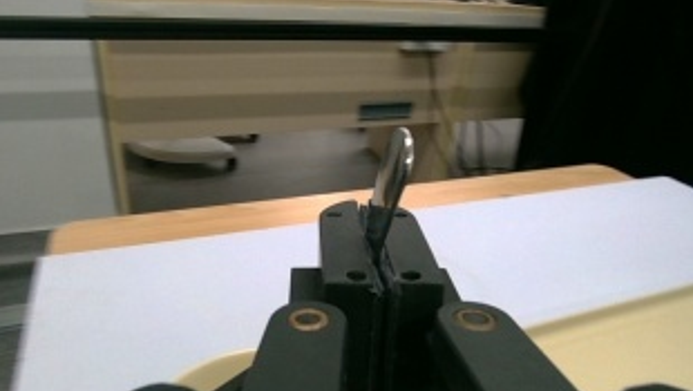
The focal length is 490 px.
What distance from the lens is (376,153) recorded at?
232.5 centimetres

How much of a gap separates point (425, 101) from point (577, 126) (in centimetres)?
49.7

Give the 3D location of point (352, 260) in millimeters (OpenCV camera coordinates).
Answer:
(1, 12, 89)

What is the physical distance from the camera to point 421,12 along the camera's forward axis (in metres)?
1.445

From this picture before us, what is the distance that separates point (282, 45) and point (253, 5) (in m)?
0.184

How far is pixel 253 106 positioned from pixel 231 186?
18.80 inches

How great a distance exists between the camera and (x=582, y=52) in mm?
1447

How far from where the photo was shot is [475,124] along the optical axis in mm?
2003

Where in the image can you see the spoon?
[392, 170]

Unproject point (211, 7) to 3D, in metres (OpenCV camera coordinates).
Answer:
(-0.358, -0.494, 1.273)

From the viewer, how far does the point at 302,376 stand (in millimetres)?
59

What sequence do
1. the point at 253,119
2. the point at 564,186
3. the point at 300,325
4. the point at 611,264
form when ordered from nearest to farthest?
1. the point at 300,325
2. the point at 611,264
3. the point at 564,186
4. the point at 253,119

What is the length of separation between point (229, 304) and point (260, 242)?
93 millimetres

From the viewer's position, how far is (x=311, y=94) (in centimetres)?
157.2

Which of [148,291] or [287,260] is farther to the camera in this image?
[287,260]

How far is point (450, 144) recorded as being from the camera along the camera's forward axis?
1897mm

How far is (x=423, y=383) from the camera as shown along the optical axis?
0.085 metres

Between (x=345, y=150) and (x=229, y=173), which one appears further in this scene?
(x=345, y=150)
